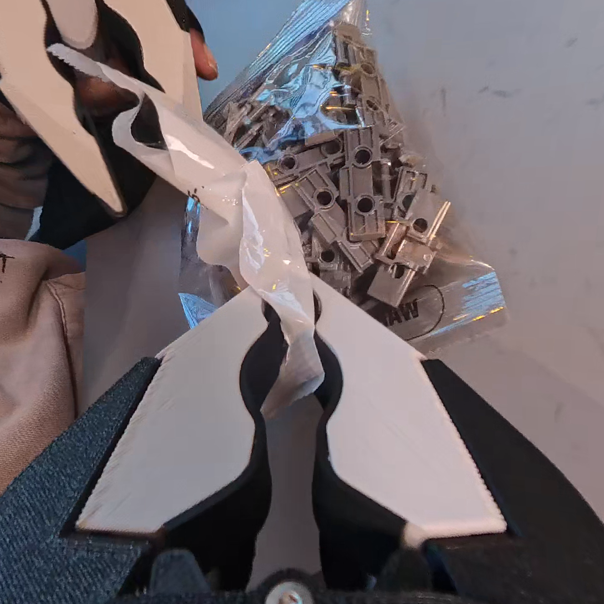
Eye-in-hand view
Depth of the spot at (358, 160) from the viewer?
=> Somewhere near 146 mm.
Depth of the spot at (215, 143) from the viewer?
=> Somewhere near 136 mm.
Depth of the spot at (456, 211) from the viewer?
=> Somewhere near 154 mm.
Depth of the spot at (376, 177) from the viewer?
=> Somewhere near 145 mm.
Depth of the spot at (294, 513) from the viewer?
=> Somewhere near 158 mm.
